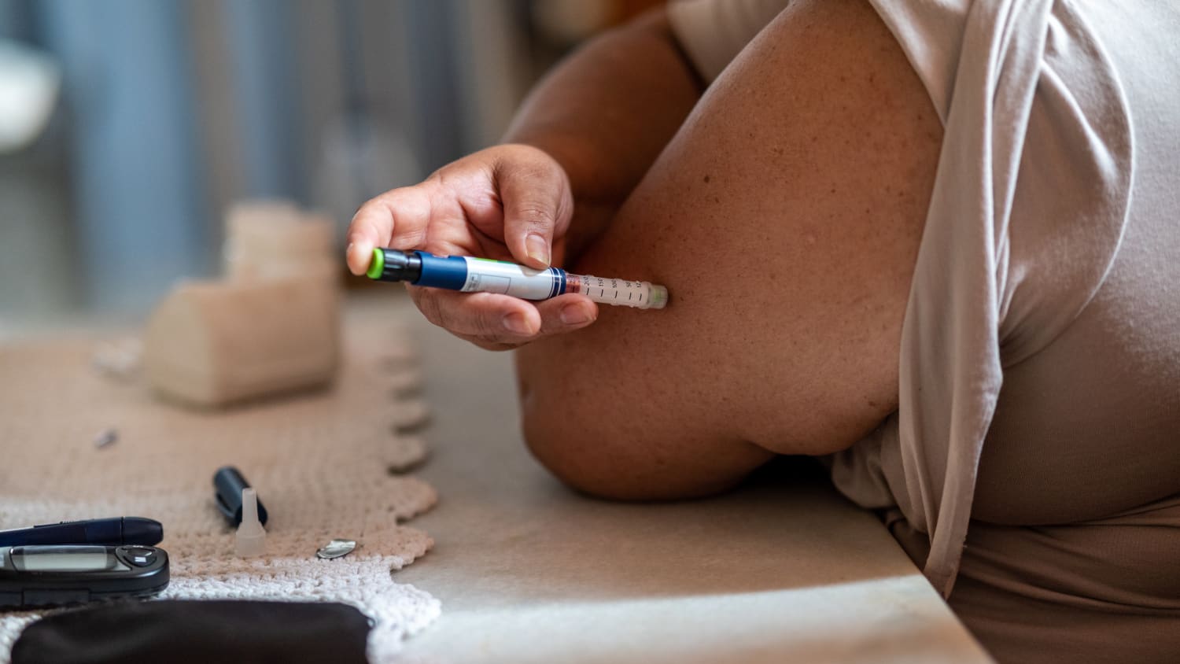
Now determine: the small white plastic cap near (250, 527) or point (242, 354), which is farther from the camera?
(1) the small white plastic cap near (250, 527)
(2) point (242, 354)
(2) point (242, 354)
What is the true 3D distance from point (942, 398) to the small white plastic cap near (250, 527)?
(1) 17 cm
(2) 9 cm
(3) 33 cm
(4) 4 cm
(3) 33 cm
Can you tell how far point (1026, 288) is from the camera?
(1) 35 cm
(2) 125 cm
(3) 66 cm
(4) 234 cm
(3) 66 cm
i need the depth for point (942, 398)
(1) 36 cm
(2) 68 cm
(2) 68 cm
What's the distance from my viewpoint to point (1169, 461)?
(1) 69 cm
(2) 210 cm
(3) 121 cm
(1) 69 cm
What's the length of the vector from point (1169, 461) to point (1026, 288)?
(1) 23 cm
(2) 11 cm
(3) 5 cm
(2) 11 cm
